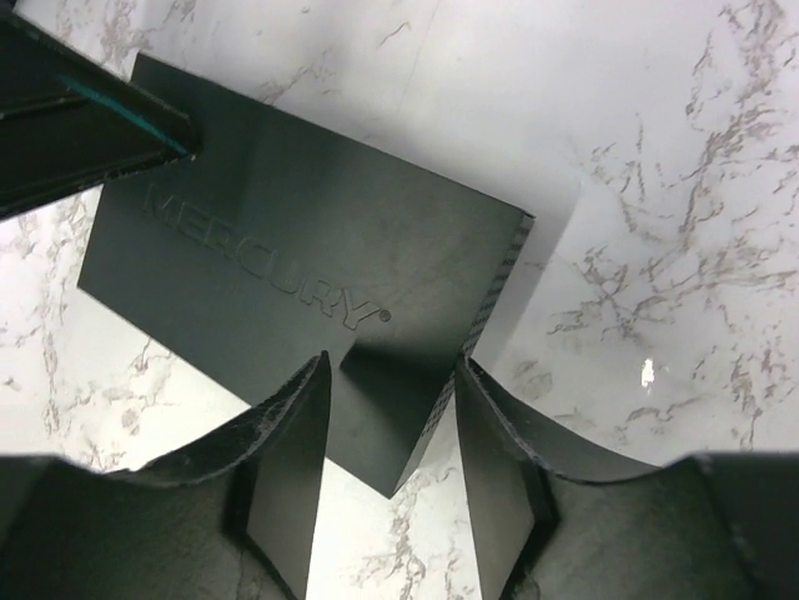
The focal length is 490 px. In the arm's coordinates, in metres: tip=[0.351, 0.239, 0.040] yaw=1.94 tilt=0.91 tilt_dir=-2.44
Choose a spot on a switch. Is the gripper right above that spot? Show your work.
Switch: at (300, 249)
Spot straight below the gripper: (393, 368)
Gap right in the picture ≈ -0.031 m
Gap up in the picture ≈ 0.038 m
Picture right, in the arm's axes = (cos(yaw), sin(yaw)) = (cos(1.94), sin(1.94)) = (-0.361, 0.933)
Picture up, in the arm's axes = (-sin(yaw), cos(yaw)) = (-0.933, -0.361)
Move = gap right × picture right + gap up × picture up = -0.031 × (-0.361, 0.933) + 0.038 × (-0.933, -0.361) = (-0.024, -0.043) m
Goal = tip + move = (0.351, 0.239) + (-0.024, -0.043) = (0.327, 0.196) m
Length of the move = √((-0.024)² + (-0.043)²) = 0.049 m
Lined up (within 0.02 m)? 0.049 ≥ 0.02, so no
